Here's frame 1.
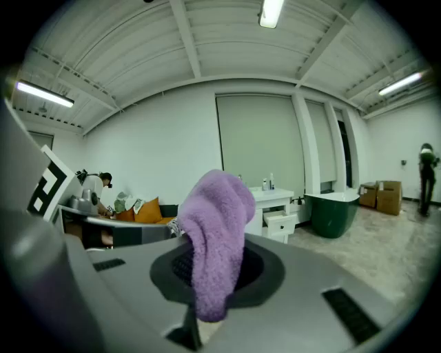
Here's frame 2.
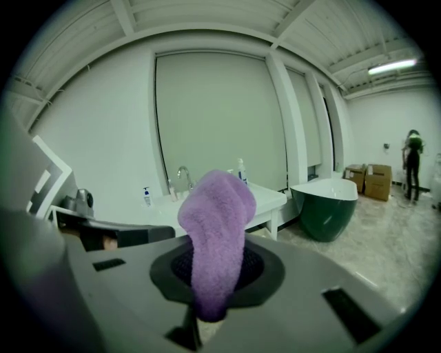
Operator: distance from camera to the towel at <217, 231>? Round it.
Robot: Measured from the camera, the towel at <217, 231> is 3 in away.
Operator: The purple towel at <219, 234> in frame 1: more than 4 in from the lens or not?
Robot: no
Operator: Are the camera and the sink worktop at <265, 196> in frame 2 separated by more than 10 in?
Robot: yes
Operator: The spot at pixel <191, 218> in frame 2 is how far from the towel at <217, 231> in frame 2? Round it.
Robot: The direct distance between the towel at <217, 231> in frame 2 and the spot at pixel <191, 218> in frame 2 works out to 1 in.
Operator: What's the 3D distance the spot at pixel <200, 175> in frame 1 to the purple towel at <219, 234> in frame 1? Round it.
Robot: The vector from the spot at pixel <200, 175> in frame 1 to the purple towel at <219, 234> in frame 1 has a length of 58 in.
